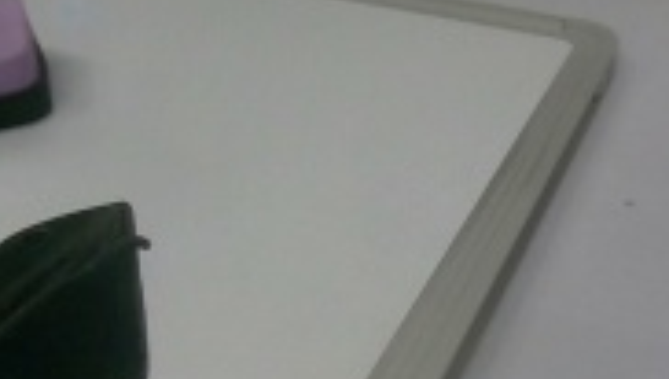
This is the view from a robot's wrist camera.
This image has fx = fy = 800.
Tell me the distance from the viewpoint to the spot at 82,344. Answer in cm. 7.8 centimetres
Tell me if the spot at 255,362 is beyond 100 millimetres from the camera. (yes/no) yes
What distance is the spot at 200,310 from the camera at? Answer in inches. 8.7 inches
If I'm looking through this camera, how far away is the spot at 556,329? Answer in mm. 207 millimetres
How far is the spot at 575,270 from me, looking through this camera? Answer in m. 0.223 metres
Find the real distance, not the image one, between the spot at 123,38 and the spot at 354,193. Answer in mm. 146 millimetres
